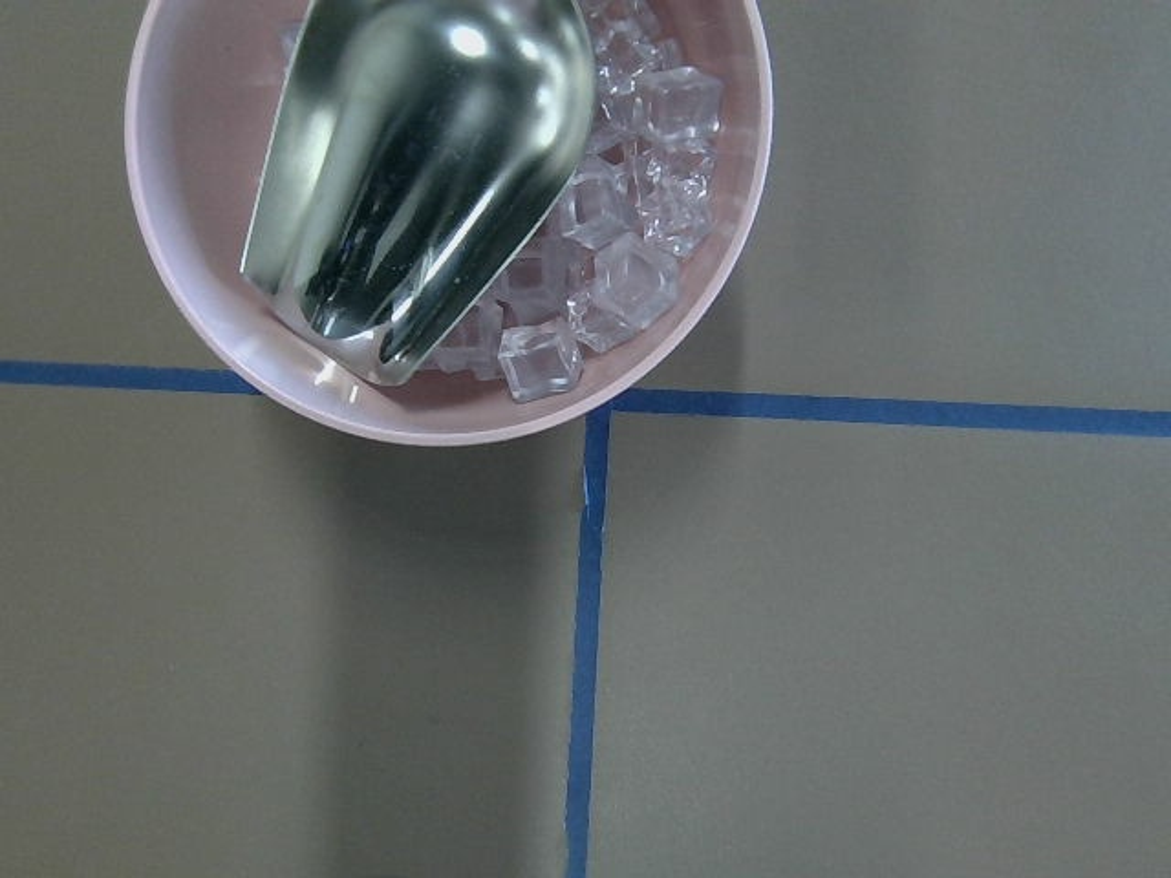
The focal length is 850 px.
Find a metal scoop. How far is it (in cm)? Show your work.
Position in the image: (412, 165)
Endpoints: (271, 140), (548, 210)
Apparent span = √((548 − 271)² + (210 − 140)²) = 286 px
True span ≈ 9.3 cm
Depth = focal length × true span ÷ apparent span = 850 × 9.3 ÷ 286 = 27.6 cm
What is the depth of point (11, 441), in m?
0.370
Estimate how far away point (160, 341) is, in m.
0.365
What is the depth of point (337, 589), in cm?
36.0
